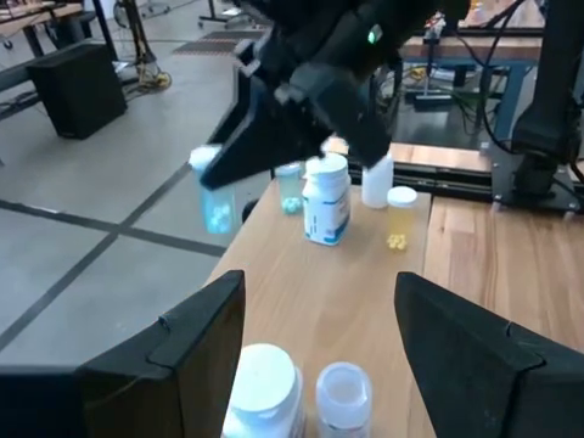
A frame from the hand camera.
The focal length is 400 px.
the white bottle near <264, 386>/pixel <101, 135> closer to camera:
white bottle near <264, 386>
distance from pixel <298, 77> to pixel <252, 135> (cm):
5.0
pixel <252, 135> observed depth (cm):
25.2
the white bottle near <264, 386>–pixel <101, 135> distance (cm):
328.3
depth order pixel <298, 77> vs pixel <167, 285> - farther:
pixel <167, 285>
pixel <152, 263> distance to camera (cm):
183.9
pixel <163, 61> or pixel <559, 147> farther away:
pixel <163, 61>
